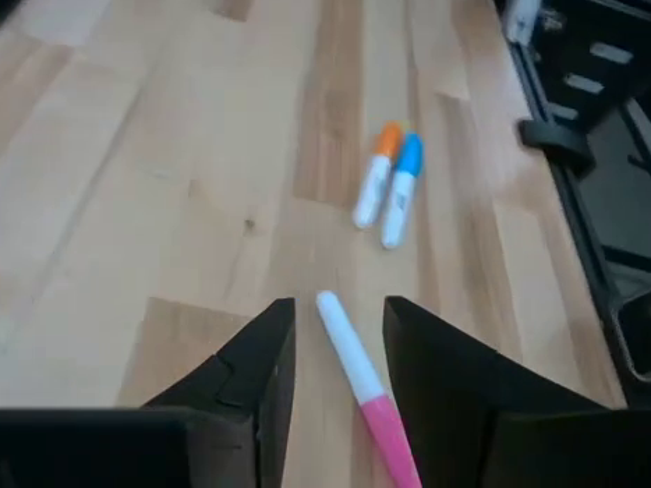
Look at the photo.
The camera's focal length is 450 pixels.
jaw tips to the pale marker at (x=400, y=201) forward along the approach axis	14.2 cm
the pale marker at (x=400, y=201) sideways correction	4.3 cm to the right
